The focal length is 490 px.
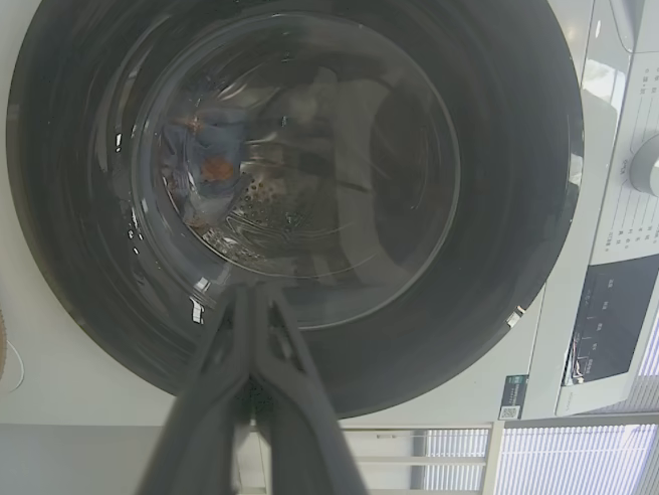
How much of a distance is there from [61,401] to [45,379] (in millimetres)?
36

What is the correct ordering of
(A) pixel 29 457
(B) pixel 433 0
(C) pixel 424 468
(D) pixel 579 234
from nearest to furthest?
(B) pixel 433 0, (D) pixel 579 234, (A) pixel 29 457, (C) pixel 424 468

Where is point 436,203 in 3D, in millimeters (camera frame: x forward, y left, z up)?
(472, -98, 40)

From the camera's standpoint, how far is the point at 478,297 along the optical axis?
463mm

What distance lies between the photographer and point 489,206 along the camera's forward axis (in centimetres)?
44.1

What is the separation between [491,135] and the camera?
0.417 meters

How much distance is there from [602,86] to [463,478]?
1608 millimetres

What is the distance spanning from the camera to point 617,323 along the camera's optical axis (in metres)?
0.549

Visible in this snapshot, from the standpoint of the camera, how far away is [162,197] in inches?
19.89

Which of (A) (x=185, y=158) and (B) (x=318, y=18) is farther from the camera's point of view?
(A) (x=185, y=158)

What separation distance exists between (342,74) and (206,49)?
126 millimetres

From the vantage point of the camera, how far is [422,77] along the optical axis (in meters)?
0.427

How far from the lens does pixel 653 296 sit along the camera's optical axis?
1.779ft

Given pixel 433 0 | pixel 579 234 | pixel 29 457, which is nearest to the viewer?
pixel 433 0

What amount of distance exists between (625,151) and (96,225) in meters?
0.476

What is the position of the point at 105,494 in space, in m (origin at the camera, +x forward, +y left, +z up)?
(0.999, 0.476, -0.531)

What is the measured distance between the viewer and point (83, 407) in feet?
1.844

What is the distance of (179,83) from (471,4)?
242mm

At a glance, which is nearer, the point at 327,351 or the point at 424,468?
the point at 327,351

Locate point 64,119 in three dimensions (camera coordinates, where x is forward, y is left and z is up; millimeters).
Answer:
(381, 218, 106)

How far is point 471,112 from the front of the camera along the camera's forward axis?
1.368ft

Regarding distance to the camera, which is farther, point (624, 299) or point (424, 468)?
point (424, 468)

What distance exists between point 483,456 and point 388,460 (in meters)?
0.332
